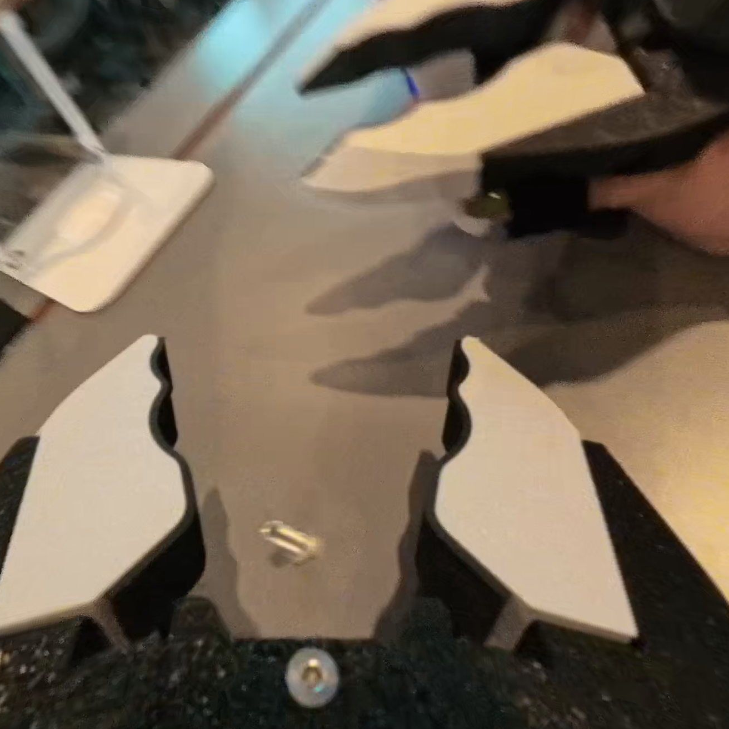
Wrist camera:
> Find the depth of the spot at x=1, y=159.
2.642 m
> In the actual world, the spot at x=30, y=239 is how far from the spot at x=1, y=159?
3.282 m
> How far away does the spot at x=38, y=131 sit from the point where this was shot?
2.667 m
